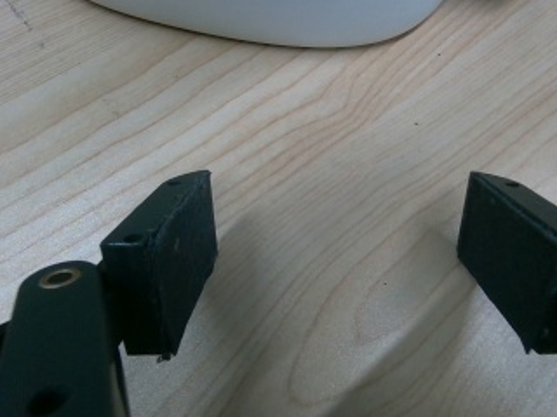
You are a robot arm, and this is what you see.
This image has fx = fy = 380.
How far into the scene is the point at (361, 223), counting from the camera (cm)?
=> About 10.9 cm
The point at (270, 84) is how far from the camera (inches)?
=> About 5.2 in
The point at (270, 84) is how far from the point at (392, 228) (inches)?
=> About 2.6 in
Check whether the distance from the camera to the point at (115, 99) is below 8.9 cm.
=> No
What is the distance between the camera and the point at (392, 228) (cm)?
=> About 10.8 cm
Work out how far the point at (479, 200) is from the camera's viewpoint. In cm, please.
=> About 8.0 cm
